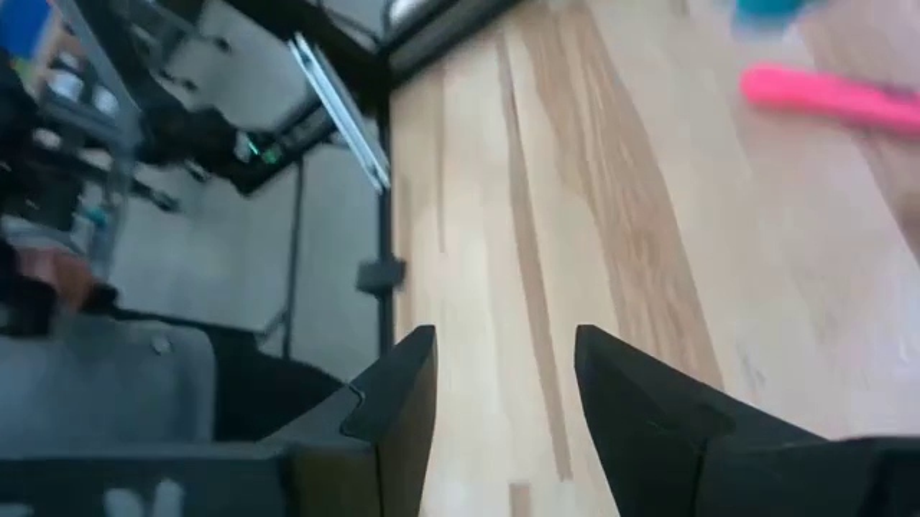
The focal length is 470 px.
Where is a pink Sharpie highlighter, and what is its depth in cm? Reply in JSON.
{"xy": [864, 102], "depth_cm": 21.1}
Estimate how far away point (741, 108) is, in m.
0.261
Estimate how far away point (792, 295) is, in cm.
22.2
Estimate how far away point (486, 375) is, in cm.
32.1
